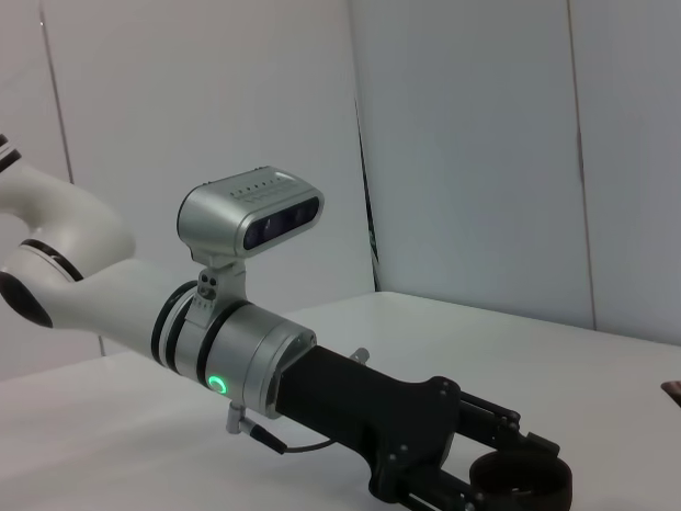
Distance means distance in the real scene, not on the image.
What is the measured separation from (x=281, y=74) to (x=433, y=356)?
17.69 inches

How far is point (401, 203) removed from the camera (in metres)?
0.931

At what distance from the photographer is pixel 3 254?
76.0 centimetres

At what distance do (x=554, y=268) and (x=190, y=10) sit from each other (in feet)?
1.740

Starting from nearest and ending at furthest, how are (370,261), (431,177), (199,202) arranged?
(199,202) < (431,177) < (370,261)

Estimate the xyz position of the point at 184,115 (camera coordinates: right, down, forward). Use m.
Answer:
(-0.194, -0.175, 0.834)

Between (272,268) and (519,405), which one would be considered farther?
(272,268)

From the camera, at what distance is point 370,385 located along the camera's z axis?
13.91 inches

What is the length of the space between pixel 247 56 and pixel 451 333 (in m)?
0.441

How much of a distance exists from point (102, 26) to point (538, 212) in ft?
1.763

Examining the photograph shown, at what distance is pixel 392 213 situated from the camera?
955 millimetres

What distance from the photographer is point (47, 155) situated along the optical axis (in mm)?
761

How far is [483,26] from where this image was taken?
2.397ft

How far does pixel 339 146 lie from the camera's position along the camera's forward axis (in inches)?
37.68

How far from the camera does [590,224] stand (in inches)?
26.51

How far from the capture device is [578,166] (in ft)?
2.194

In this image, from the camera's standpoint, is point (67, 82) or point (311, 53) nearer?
point (67, 82)

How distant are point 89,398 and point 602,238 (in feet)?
1.751

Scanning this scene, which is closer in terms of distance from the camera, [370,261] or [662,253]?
[662,253]

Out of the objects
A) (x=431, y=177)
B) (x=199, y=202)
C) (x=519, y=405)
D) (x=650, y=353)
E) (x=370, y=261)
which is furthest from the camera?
(x=370, y=261)

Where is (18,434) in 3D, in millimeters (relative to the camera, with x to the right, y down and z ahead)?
(-280, 156, 585)

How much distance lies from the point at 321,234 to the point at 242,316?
1.901ft

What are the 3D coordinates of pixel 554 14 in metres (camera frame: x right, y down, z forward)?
(0.208, -0.235, 0.652)
